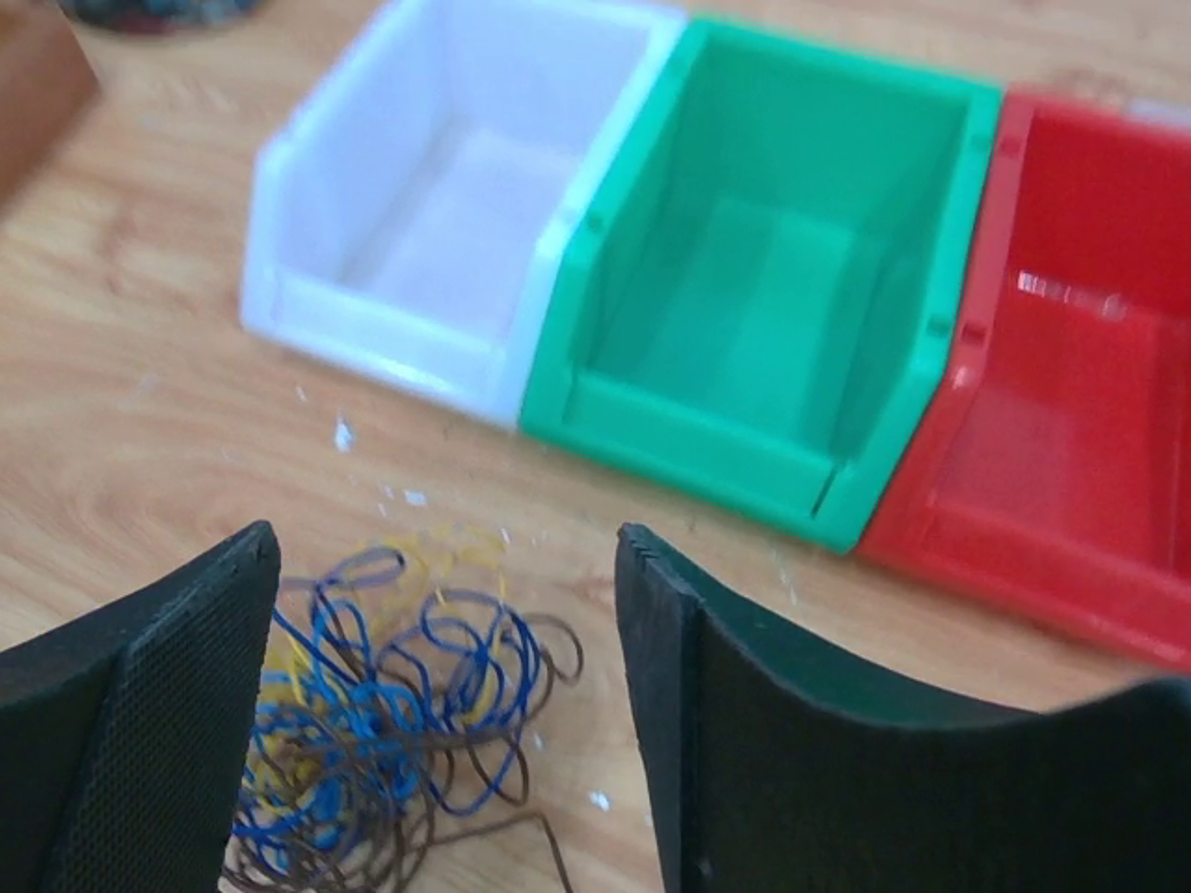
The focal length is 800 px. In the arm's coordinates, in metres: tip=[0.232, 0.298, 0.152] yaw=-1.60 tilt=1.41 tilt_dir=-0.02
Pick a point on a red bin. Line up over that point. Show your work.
Red bin: pixel (1076, 506)
Going straight down, the gripper lands at: (486, 716)
Gap right in the image ≈ 0.219 m
Gap up in the image ≈ 0.072 m
Image right, in the arm's axes = (cos(yaw), sin(yaw)) = (cos(-1.60), sin(-1.60)) = (-0.029, -1.000)
Image up, in the arm's axes = (-sin(yaw), cos(yaw)) = (1.000, -0.029)
Move = gap right × image right + gap up × image up = 0.219 × (-0.029, -1.000) + 0.072 × (1.000, -0.029) = (0.066, -0.221) m
Goal = tip + move = (0.232, 0.298) + (0.066, -0.221) = (0.298, 0.077) m
Distance to move = √(0.066² + (-0.221)²) = 0.231 m
Lined up already (within 0.02 m)? 0.231 ≥ 0.02, so no
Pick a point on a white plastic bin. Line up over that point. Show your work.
White plastic bin: pixel (436, 159)
Going straight down, the gripper lands at: (486, 716)
Gap right in the image ≈ -0.025 m
Gap up in the image ≈ 0.265 m
Image right, in the arm's axes = (cos(yaw), sin(yaw)) = (cos(-1.60), sin(-1.60)) = (-0.029, -1.000)
Image up, in the arm's axes = (-sin(yaw), cos(yaw)) = (1.000, -0.029)
Move = gap right × image right + gap up × image up = -0.025 × (-0.029, -1.000) + 0.265 × (1.000, -0.029) = (0.266, 0.017) m
Goal = tip + move = (0.232, 0.298) + (0.266, 0.017) = (0.498, 0.315) m
Distance to move = √(0.266² + 0.017²) = 0.267 m
Lined up already (within 0.02 m)? 0.267 ≥ 0.02, so no
